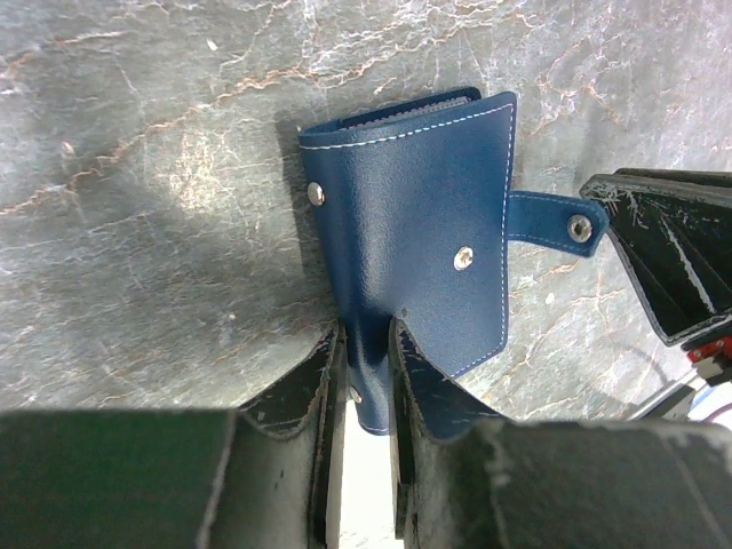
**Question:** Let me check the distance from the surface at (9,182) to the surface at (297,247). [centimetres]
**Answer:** It's about 6.9 centimetres.

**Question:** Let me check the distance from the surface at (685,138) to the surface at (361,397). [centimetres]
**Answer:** It's about 27.2 centimetres.

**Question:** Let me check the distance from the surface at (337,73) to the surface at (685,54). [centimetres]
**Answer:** It's about 23.0 centimetres.

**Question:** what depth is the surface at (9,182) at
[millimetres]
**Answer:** Estimated at 90 millimetres.

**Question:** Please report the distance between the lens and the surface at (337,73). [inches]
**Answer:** 4.9 inches, roughly.

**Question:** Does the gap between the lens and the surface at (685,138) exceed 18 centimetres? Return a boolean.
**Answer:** True

